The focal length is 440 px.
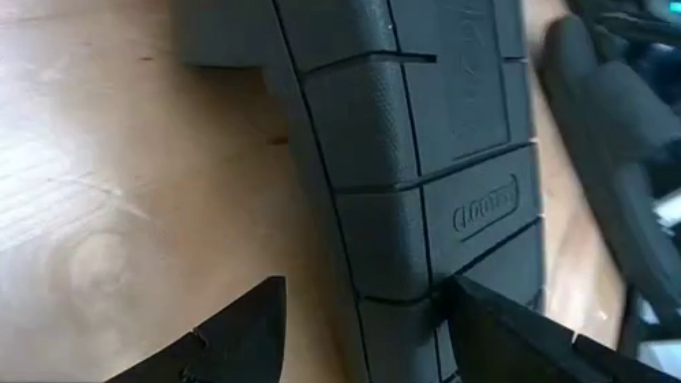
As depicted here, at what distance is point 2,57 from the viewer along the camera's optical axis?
0.323ft

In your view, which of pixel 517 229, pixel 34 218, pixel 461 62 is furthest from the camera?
pixel 517 229

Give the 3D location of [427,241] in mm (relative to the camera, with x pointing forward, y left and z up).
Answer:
(105, -20, -12)

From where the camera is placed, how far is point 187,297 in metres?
0.112

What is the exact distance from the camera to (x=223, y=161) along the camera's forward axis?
0.134 meters

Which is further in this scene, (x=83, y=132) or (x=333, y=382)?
(x=333, y=382)

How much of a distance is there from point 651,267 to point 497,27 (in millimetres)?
325

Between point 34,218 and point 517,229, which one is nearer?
point 34,218

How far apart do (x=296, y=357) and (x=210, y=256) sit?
1.59 inches

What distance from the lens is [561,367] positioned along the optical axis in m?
0.061

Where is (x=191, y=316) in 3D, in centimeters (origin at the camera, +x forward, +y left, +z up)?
(11.1, 3.9, -3.3)

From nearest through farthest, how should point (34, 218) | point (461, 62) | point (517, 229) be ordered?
point (34, 218) → point (461, 62) → point (517, 229)

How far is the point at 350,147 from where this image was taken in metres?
0.100

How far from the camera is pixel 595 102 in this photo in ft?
1.212

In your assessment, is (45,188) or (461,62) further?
(461,62)

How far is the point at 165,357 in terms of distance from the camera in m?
0.060

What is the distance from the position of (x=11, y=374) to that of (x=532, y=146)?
0.158 meters

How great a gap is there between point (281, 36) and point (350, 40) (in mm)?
16

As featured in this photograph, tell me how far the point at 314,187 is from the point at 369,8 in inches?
1.61

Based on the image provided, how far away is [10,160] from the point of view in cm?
9.3

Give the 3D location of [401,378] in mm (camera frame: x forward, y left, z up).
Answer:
(109, -15, -47)

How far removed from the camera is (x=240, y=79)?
15.0 cm

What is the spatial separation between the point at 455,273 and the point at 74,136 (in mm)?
101
